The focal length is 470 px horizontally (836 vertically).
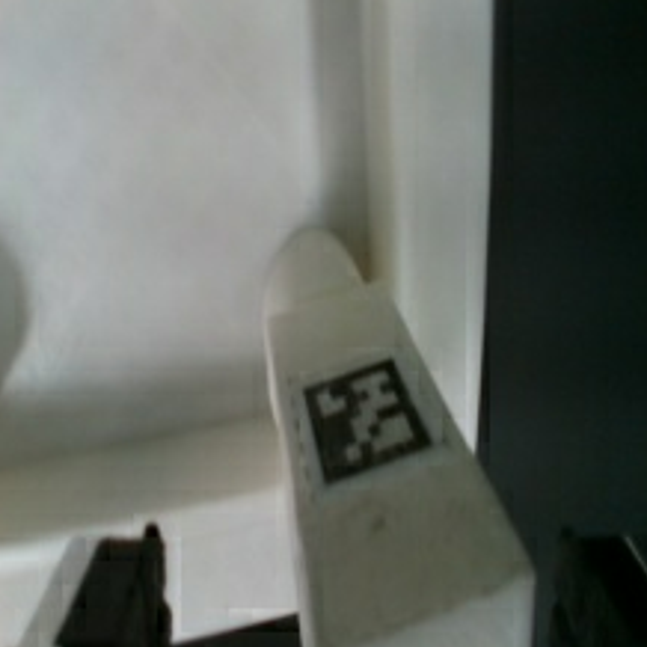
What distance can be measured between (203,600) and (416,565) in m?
0.086

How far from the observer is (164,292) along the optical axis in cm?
14.2

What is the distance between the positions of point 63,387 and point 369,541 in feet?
0.362

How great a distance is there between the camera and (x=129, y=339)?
144 mm

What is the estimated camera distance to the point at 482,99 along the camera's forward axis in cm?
11.6

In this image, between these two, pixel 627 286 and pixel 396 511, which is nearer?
pixel 396 511

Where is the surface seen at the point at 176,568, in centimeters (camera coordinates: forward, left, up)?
(13.4, 4.2, -3.9)

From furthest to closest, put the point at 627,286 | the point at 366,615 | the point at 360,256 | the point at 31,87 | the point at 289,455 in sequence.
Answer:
the point at 627,286 → the point at 360,256 → the point at 31,87 → the point at 289,455 → the point at 366,615

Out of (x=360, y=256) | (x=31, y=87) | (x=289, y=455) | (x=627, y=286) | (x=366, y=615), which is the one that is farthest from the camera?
(x=627, y=286)

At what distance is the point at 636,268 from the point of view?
0.169 meters

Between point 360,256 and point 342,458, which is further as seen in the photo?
point 360,256

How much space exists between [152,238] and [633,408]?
18.1 centimetres

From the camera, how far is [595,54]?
0.486 feet

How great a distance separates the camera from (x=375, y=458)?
8.5 centimetres

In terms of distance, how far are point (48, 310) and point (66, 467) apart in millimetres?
27

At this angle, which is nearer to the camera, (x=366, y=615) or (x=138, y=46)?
(x=366, y=615)

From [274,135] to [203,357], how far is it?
46mm

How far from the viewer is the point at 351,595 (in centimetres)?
7.1

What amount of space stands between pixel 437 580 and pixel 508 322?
10.9 cm

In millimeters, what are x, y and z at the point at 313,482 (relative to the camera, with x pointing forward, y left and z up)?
(84, 2, -16)

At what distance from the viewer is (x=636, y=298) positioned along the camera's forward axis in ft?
0.564

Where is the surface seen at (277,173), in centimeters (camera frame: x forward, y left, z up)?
(13.9, 1.4, 2.5)

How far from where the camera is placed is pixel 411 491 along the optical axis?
0.262ft
